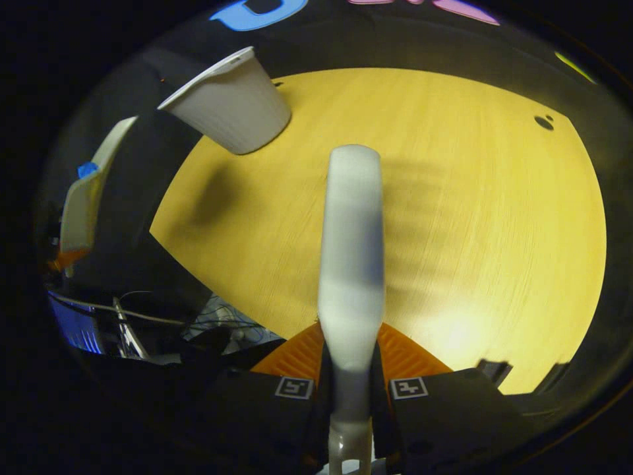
1. I'd like the distance from the camera to the spot at [349, 104]. Answer in a sentence.
Looking through the camera, the spot at [349, 104] is about 33.2 cm away.
2. I'd like the distance from the camera to the spot at [294, 344]. Answer in a sentence.
Looking through the camera, the spot at [294, 344] is about 10.3 cm away.
3. I'd like the distance from the camera to the spot at [364, 264]. Answer in a sentence.
Looking through the camera, the spot at [364, 264] is about 9.2 cm away.
4. I'd like the distance from the camera to the spot at [485, 179]. Answer in a sentence.
Looking through the camera, the spot at [485, 179] is about 21.9 cm away.
5. I'd like the distance from the camera to the spot at [344, 392]. Answer in a sentence.
Looking through the camera, the spot at [344, 392] is about 8.0 cm away.
